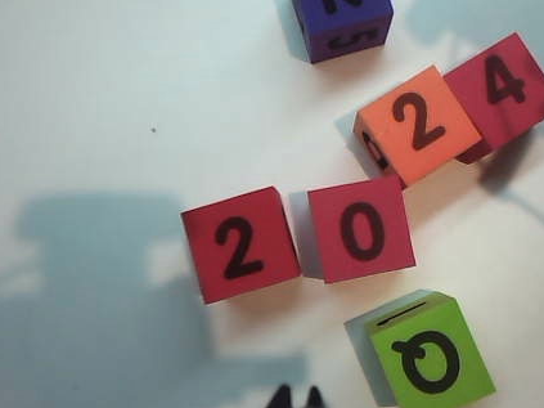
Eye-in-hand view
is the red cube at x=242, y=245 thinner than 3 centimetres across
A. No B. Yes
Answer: A
